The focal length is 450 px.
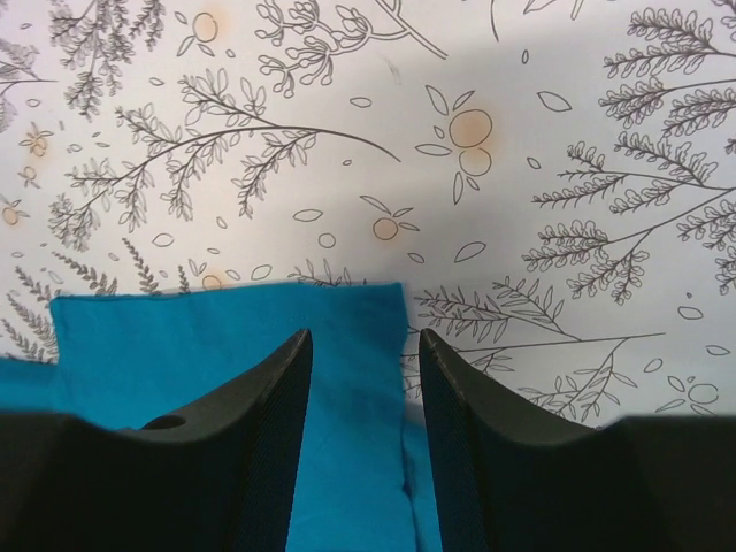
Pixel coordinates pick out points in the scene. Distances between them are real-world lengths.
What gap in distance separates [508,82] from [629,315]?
0.081 meters

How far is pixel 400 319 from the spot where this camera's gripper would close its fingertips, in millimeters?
22

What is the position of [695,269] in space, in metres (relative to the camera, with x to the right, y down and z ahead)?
(0.097, -0.003, 0.132)

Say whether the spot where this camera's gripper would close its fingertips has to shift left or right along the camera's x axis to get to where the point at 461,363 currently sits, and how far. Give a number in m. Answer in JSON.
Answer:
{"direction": "right", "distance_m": 0.025}

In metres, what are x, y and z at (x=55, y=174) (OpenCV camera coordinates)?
(-0.132, -0.045, 0.188)

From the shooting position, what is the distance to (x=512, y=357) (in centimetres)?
15.9

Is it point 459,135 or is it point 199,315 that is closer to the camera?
point 459,135

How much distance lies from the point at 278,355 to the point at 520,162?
0.090 metres

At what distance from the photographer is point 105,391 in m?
0.219

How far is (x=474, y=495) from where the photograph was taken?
0.235 feet

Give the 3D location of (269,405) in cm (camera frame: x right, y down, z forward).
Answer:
(-1.9, 2.4, 8.9)

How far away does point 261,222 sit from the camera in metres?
0.168

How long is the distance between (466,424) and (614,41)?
0.109 m

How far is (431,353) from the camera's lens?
0.403 ft

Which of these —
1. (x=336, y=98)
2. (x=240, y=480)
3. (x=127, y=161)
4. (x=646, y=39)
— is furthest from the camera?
(x=127, y=161)

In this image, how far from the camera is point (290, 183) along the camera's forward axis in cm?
15.9

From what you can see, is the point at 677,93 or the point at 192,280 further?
the point at 192,280

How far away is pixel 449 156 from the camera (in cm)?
14.1

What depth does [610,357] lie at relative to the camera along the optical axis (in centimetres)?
14.9

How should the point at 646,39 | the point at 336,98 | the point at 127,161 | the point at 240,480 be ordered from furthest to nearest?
1. the point at 127,161
2. the point at 336,98
3. the point at 646,39
4. the point at 240,480

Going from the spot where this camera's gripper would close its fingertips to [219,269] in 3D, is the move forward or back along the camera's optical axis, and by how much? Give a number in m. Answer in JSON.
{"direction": "forward", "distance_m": 0.032}

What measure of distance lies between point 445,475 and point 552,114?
0.102 m

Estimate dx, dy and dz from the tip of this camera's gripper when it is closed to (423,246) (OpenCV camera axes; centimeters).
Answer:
(2.0, -3.1, 0.5)

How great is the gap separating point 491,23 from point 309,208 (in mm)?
80

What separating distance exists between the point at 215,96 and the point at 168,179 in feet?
0.128

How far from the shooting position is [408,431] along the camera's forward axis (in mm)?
178

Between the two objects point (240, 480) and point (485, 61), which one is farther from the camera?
point (485, 61)
